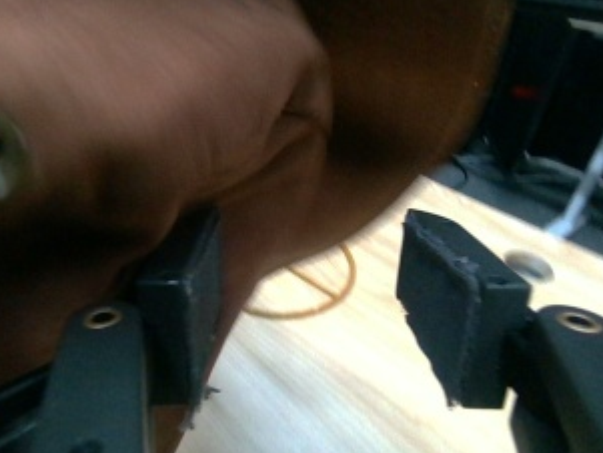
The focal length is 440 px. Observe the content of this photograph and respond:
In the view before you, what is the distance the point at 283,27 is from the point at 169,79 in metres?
0.03

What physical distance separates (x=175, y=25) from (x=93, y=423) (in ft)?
0.26

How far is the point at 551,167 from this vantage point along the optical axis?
200.7 cm

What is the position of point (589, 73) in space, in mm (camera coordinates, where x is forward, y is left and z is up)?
(1676, -1057, 565)

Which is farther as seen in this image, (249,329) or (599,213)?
(599,213)

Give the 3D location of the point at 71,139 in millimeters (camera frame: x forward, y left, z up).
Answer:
(81, 45, 17)

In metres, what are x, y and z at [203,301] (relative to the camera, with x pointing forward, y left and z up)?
(0.082, 0.019, -0.014)

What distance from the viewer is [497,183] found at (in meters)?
1.97

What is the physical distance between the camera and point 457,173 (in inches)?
79.84

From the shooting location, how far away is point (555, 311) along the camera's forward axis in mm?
74

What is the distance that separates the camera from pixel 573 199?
1.68 m

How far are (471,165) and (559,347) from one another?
7.190 ft

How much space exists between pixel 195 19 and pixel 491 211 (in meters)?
0.57

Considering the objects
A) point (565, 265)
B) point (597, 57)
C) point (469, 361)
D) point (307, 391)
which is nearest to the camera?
point (469, 361)

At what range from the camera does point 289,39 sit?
0.329 ft

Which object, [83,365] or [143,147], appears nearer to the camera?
[83,365]

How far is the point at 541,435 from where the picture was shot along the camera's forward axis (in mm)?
70

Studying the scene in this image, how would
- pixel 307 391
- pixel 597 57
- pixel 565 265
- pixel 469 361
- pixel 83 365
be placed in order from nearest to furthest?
pixel 83 365, pixel 469 361, pixel 307 391, pixel 565 265, pixel 597 57

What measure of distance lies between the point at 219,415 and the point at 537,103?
177.6 centimetres

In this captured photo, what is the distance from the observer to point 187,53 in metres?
0.09

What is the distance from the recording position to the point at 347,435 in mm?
317

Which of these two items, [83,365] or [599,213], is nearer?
[83,365]

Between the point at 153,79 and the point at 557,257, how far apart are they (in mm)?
547
